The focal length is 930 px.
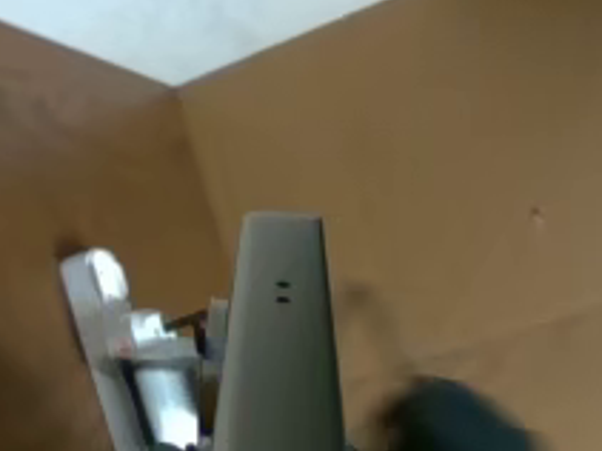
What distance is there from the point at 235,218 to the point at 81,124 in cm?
32.0

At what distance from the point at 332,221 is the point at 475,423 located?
0.73 meters

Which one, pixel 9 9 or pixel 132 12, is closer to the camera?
pixel 9 9

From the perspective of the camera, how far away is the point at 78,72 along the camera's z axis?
34.88 inches

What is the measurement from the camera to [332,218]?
1.10 meters

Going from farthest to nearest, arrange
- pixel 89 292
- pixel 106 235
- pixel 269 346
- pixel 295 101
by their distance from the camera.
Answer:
pixel 295 101
pixel 106 235
pixel 89 292
pixel 269 346

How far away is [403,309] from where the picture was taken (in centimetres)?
107.7

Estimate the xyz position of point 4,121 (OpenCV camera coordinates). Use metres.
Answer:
(-0.232, -0.081, 0.708)

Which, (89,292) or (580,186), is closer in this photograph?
(89,292)

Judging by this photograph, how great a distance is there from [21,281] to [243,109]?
528 mm

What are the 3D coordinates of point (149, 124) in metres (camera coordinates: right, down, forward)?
(-0.170, -0.114, 1.029)

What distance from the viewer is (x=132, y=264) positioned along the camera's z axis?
0.86 meters

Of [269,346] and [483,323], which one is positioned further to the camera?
[483,323]

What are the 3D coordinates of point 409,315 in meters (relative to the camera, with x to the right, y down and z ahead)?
(0.122, 0.101, 1.075)

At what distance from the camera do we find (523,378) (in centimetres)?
104.1

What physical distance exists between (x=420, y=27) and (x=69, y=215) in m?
0.50

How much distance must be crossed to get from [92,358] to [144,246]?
8.20 inches

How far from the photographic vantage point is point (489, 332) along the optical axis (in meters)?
1.05

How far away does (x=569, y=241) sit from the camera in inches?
40.50

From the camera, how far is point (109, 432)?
714 millimetres

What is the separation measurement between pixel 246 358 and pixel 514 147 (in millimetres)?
991

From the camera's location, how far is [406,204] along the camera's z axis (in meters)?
1.08

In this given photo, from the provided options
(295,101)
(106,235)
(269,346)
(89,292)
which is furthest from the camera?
(295,101)
